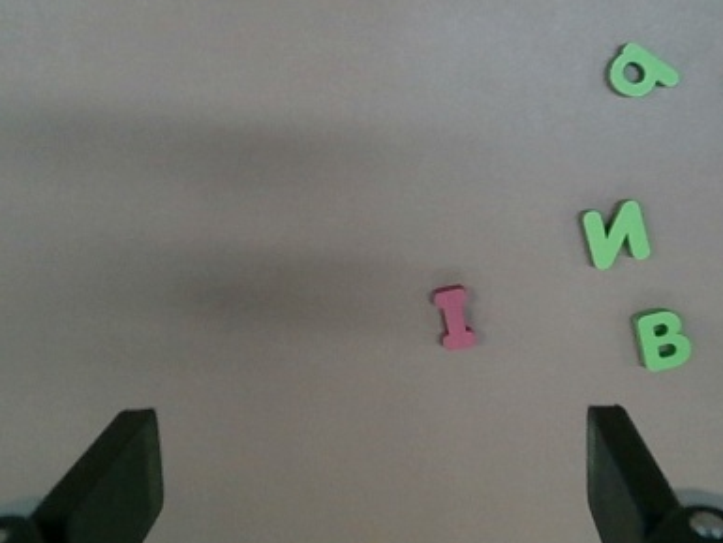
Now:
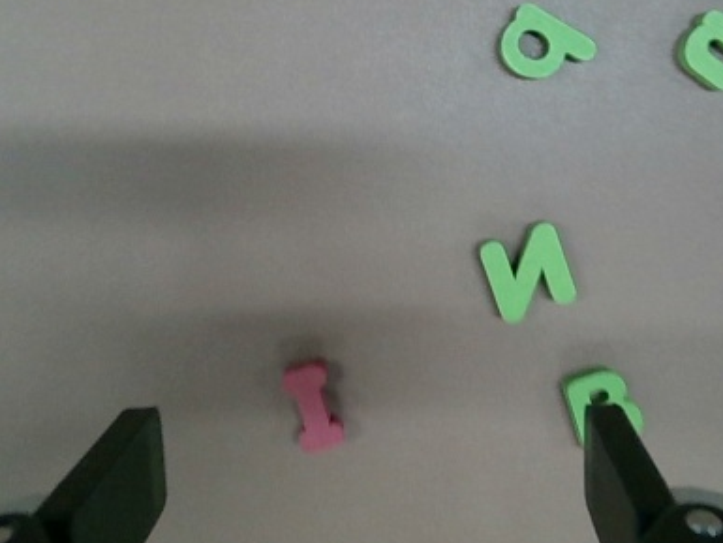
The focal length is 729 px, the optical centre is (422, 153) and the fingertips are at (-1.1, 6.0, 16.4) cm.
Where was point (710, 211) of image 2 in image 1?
out of view
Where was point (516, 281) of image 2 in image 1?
[607, 241]
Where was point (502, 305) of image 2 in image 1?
[595, 257]
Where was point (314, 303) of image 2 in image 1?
[459, 245]
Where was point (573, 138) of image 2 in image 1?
[656, 141]
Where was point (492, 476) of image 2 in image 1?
[578, 380]
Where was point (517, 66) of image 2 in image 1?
[620, 87]
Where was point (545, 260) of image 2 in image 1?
[629, 227]
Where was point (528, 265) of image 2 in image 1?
[617, 230]
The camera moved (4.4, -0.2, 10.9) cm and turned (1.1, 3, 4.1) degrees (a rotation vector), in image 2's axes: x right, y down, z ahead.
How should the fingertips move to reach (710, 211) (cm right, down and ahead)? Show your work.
Match in image 1: out of view, so can't triangulate
Depth by eye ≈ 27.8 cm
Right of the camera = (x - centre x) · depth / focal length = (710 - 422) · 27.8 / 729 = 11.0 cm
Down from the camera = (y - centre y) · depth / focal length = (211 - 153) · 27.8 / 729 = 2.2 cm
From the fingertips = (right, down, depth) - fingertips = (11.0, 2.2, 27.8) - (-1.1, 6.0, 16.4) = (12.1, -3.8, 11.4) cm
Between the fingers? no
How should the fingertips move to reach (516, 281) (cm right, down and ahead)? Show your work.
Match in image 1: (607, 241)
Lens distortion: small
Without the rotation = (607, 241) rotated by (-1.1, -3, -4.1) degrees = (574, 242)
Parallax in x = 574 - 516 = 58 px
Pixels from centre = 574 - 422 = 152 px
Depth = (focal length · move right - pixels from centre · move ahead) / parallax = (729 · 4.4 - 152 · 10.9) / 58 = (3207.6 - 1656.8) / 58 = 1550.8 / 58 = 26.7 cm
Right of the camera = (x - centre x) · depth / focal length = (516 - 422) · 26.7 / 729 = 3.4 cm
Down from the camera = (y - centre y) · depth / focal length = (281 - 153) · 26.7 / 729 = 4.7 cm
From the fingertips = (right, down, depth) - fingertips = (3.4, 4.7, 26.7) - (-1.1, 6.0, 16.4) = (4.5, -1.3, 10.3) cm
Between the fingers? no
